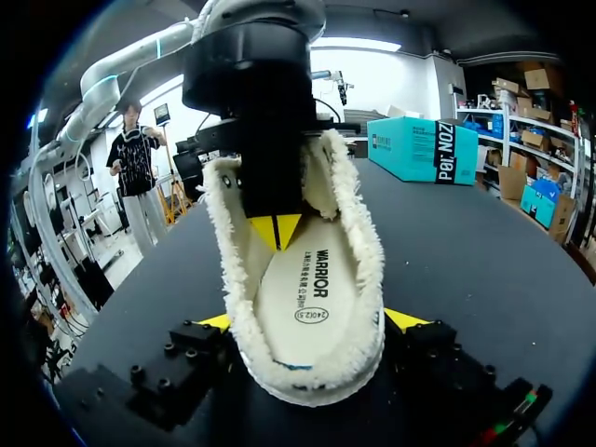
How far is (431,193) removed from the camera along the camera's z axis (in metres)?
0.317

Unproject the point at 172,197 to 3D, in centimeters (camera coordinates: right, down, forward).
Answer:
(-222.6, -63.6, 255.2)

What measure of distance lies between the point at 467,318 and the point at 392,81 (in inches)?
143.55

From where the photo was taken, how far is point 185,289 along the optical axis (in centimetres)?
15.2

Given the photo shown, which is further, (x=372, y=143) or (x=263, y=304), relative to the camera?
(x=372, y=143)

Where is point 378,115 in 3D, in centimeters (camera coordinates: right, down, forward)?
(102.9, -184.3, 240.8)

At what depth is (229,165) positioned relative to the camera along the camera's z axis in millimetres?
130

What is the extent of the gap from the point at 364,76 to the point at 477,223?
335.7 centimetres

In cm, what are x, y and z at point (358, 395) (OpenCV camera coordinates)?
(2.5, 8.0, 7.3)

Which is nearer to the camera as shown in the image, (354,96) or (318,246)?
(318,246)

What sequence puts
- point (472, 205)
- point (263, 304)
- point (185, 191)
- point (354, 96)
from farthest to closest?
point (354, 96), point (185, 191), point (472, 205), point (263, 304)

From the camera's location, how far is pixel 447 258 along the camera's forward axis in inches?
6.08

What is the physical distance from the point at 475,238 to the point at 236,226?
0.836ft

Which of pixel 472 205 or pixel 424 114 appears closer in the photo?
pixel 472 205

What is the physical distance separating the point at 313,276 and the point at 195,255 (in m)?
0.164

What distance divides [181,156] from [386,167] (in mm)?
2575

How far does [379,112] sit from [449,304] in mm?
3383

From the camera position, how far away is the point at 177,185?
95.25 inches

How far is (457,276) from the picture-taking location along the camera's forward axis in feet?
0.435

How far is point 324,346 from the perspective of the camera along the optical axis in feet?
0.230

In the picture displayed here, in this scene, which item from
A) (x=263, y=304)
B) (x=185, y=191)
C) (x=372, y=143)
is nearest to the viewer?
(x=263, y=304)

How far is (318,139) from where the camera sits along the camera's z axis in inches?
5.12

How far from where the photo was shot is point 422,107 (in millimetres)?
2480
